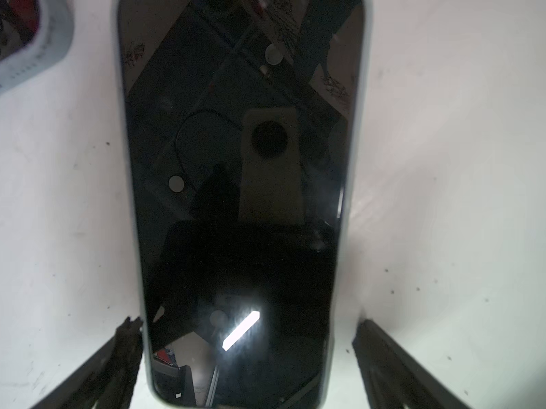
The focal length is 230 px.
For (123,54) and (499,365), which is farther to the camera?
(499,365)

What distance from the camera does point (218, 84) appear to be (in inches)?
2.78

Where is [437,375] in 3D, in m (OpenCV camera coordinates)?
(0.069, 0.068, 0.106)

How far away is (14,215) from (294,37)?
4.66 inches

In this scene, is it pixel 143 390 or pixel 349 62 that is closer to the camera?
pixel 349 62

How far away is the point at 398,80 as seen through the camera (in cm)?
7.5

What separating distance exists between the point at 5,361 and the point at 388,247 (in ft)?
0.577

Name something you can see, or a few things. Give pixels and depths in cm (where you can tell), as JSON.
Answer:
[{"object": "tabletop", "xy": [456, 177], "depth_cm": 8.3}, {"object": "phone", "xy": [236, 198]}]

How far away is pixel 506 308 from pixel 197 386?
0.408 feet

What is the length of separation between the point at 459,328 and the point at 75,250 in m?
0.156

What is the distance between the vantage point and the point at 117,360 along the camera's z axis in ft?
0.239

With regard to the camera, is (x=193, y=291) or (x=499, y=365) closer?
(x=193, y=291)

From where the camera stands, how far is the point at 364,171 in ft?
0.269

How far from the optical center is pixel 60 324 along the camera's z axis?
0.306 feet

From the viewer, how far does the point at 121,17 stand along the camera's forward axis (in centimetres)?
6.5

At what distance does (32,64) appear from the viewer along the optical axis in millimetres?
67

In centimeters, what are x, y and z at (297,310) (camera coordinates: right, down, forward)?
(0.8, 3.7, 8.8)

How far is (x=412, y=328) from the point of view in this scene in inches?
3.91
